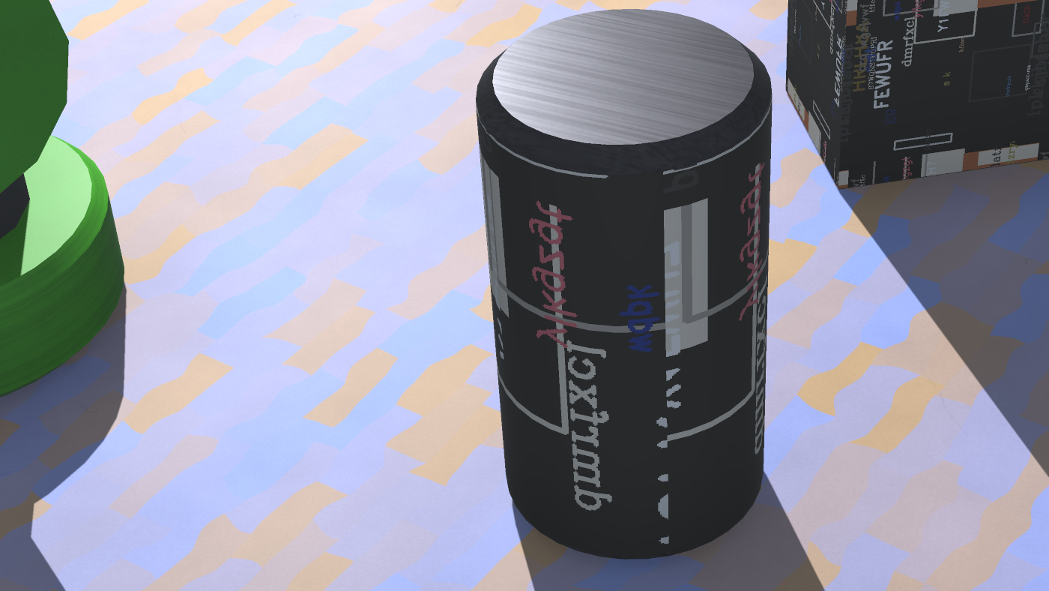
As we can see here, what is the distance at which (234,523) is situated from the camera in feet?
1.69

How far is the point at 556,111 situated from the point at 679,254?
0.135 feet

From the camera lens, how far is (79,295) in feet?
1.85

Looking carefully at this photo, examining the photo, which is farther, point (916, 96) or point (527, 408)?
point (916, 96)

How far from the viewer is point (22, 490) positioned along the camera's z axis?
53.0 centimetres

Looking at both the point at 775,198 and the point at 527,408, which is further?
the point at 775,198

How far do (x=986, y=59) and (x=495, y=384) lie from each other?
0.589 ft

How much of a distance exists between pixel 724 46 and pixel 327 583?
0.16m

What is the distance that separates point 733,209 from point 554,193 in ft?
0.13

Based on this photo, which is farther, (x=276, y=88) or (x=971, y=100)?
(x=276, y=88)

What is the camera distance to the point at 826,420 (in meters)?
0.54

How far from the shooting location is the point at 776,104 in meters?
0.66

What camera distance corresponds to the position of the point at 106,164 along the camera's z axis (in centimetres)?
65.4

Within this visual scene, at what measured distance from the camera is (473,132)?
65.7 cm

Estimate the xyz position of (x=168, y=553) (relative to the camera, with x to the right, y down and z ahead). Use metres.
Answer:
(-0.090, 0.065, 0.508)

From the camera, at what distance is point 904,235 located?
59.9 cm

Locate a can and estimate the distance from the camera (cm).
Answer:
(629, 277), 44.0 cm

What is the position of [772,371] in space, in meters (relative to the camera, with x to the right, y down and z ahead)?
(0.068, 0.021, 0.552)
